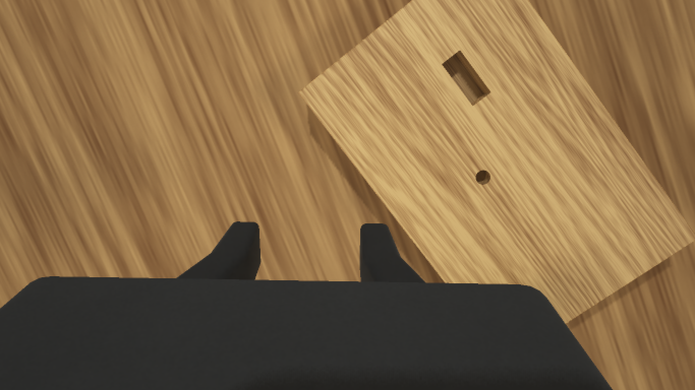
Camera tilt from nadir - 10°
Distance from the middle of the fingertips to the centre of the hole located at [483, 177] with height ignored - 0.08 meters
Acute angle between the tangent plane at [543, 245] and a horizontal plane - 0°
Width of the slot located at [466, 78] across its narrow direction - 0.01 meters
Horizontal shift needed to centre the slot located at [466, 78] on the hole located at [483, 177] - 0.05 meters
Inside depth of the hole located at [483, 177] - 0.01 meters
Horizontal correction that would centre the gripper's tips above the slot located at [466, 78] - 0.09 meters
